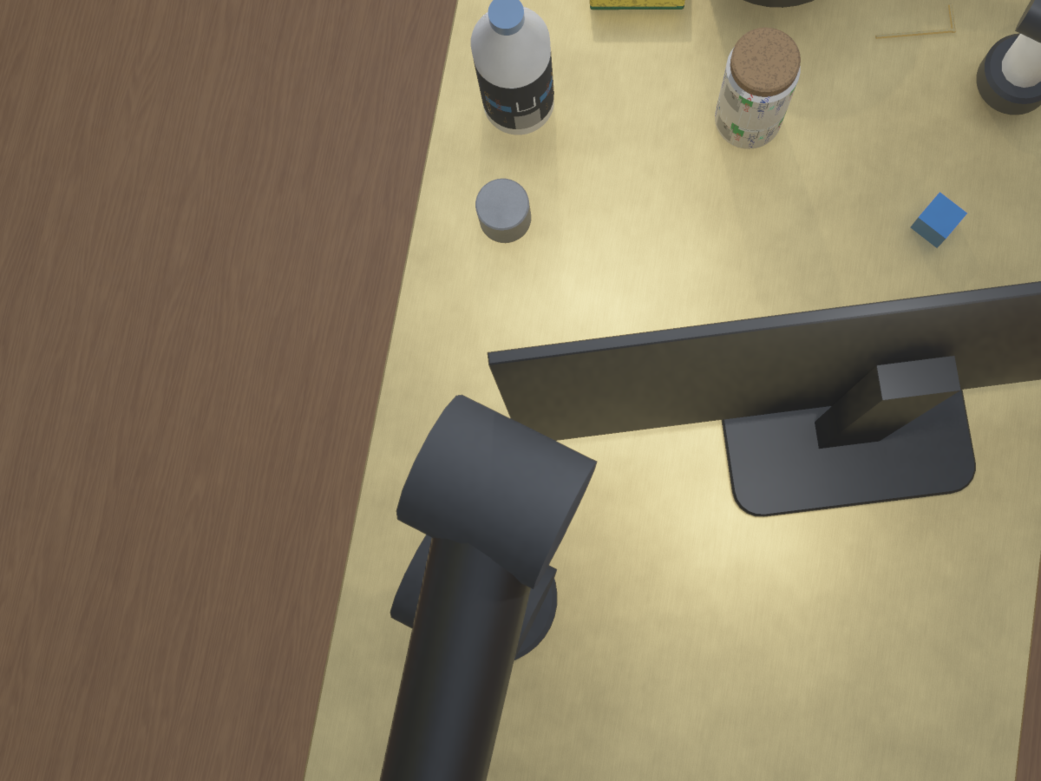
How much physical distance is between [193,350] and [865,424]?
4.547ft

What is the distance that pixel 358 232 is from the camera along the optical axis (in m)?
2.197

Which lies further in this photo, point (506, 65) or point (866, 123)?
point (866, 123)

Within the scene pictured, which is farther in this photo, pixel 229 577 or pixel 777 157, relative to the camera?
pixel 229 577

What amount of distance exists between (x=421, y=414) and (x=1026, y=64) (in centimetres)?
63.2

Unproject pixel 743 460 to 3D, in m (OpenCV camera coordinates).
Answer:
(0.202, 0.064, 1.201)

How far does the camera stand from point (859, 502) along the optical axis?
1.189 metres

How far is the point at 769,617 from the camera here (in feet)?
3.888

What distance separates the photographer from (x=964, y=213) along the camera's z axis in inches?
47.50

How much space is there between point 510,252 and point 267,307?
3.325 feet

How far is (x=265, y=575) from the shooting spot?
6.915ft

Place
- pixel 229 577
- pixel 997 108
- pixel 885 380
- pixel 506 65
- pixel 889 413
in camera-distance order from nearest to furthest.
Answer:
pixel 885 380 < pixel 889 413 < pixel 506 65 < pixel 997 108 < pixel 229 577

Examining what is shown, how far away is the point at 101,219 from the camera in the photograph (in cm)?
222.6

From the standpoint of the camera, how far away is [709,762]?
116.6 cm

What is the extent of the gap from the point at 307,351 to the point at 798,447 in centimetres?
114.5

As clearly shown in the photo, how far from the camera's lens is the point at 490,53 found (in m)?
1.131

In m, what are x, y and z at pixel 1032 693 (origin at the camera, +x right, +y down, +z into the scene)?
(0.781, 0.462, 2.012)
